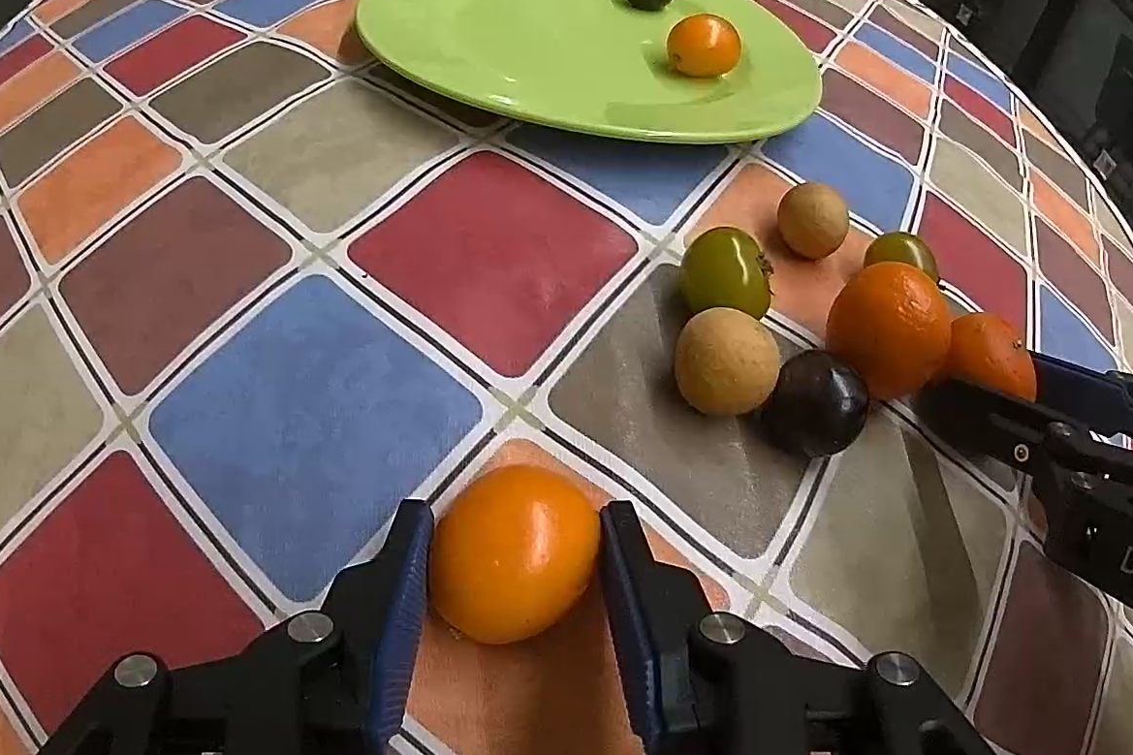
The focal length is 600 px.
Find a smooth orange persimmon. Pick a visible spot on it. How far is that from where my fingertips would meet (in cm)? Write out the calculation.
Where the fingertips would meet: pixel (514, 522), depth ≈ 13.1 cm
Smooth orange persimmon: pixel (516, 550), depth ≈ 10.3 cm
Ahead = object depth − fingertip depth = 10.3 − 13.1 = -2.8 cm
Right of the fingertips ≈ 0.0 cm
Down from the fingertips ≈ -0.2 cm
Straight-line distance = √(ahead² + right² + down²) = √((-2.8)² + 0.0² + (-0.2)²) = 2.8 cm
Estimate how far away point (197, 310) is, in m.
0.157
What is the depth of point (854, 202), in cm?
21.1
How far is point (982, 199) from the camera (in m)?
0.235
